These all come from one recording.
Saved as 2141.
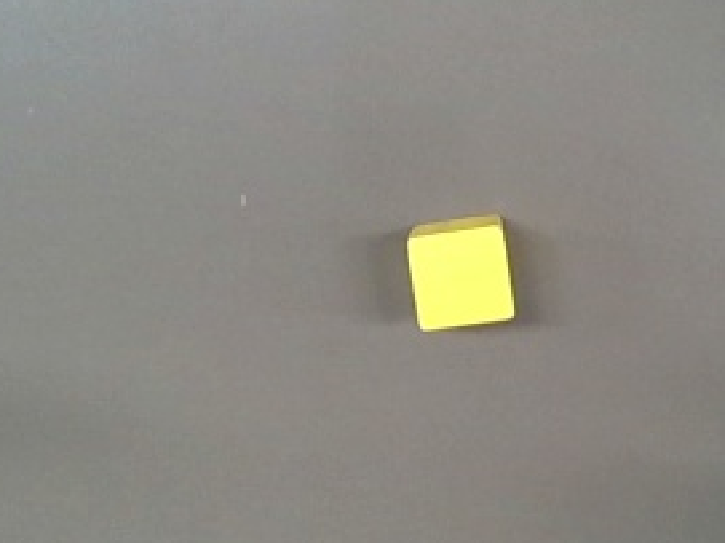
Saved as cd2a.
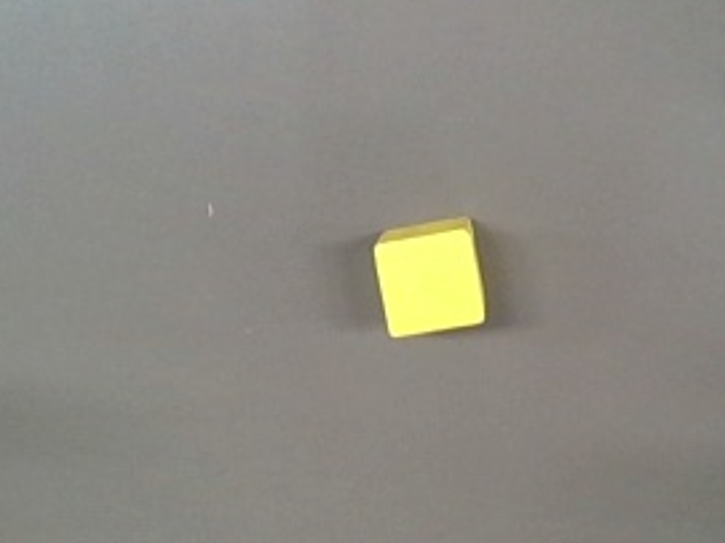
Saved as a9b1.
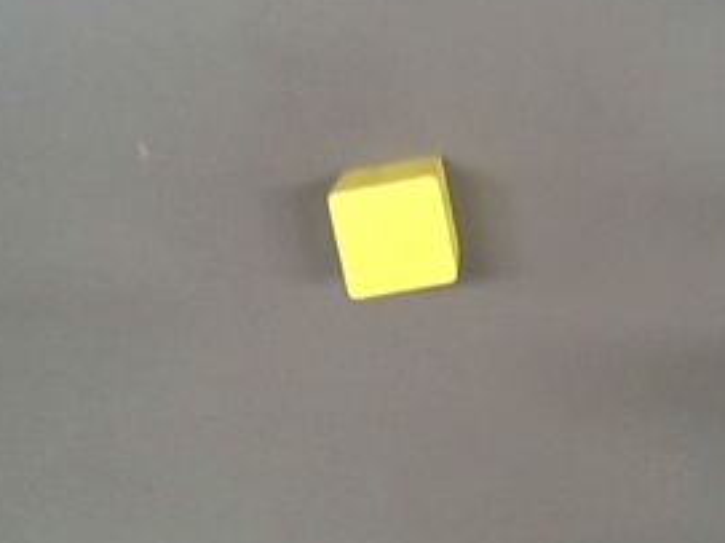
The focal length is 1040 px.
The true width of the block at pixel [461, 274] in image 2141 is 5.3 centimetres.
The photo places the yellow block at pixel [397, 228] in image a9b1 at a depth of 45.4 centimetres.
